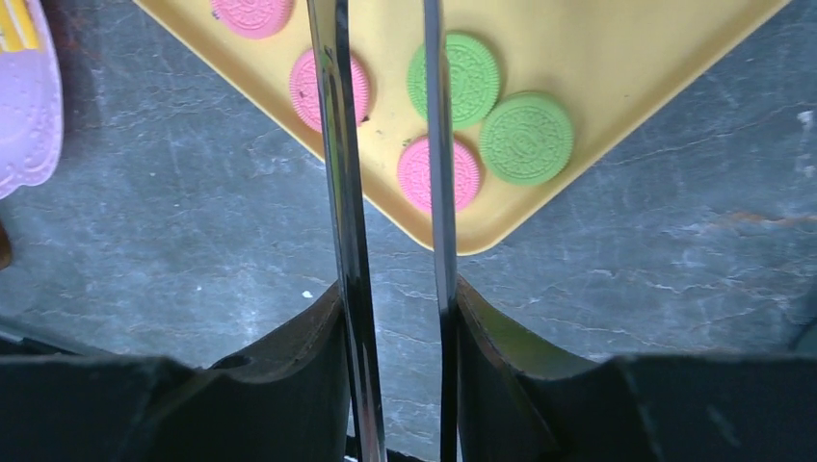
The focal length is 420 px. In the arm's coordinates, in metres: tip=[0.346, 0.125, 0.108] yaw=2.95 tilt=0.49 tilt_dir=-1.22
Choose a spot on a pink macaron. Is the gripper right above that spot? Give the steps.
Pink macaron: at (412, 166)
Going straight down, the gripper lands at: (448, 188)
Offset right in the image ≈ -0.018 m
Offset up in the image ≈ 0.014 m
Image right, in the arm's axes = (cos(yaw), sin(yaw)) = (cos(2.95), sin(2.95)) = (-0.982, 0.190)
Image up, in the arm's axes = (-sin(yaw), cos(yaw)) = (-0.190, -0.982)
Move = offset right × image right + offset up × image up = -0.018 × (-0.982, 0.190) + 0.014 × (-0.190, -0.982) = (0.015, -0.017) m
Target = tip + move = (0.346, 0.125) + (0.015, -0.017) = (0.361, 0.108) m
Length of the move = √(0.015² + (-0.017)²) = 0.023 m
Lined up (within 0.02 m)? 0.023 ≥ 0.02, so no
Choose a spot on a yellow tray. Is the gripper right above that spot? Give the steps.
Yellow tray: at (611, 53)
Going straight down, the gripper lands at: (448, 188)
Offset right in the image ≈ 0.071 m
Offset up in the image ≈ 0.071 m
Image right, in the arm's axes = (cos(yaw), sin(yaw)) = (cos(2.95), sin(2.95)) = (-0.982, 0.190)
Image up, in the arm's axes = (-sin(yaw), cos(yaw)) = (-0.190, -0.982)
Move = offset right × image right + offset up × image up = 0.071 × (-0.982, 0.190) + 0.071 × (-0.190, -0.982) = (-0.083, -0.056) m
Target = tip + move = (0.346, 0.125) + (-0.083, -0.056) = (0.263, 0.069) m
Length of the move = √((-0.083)² + (-0.056)²) = 0.100 m
Lined up (within 0.02 m)? 0.100 ≥ 0.02, so no
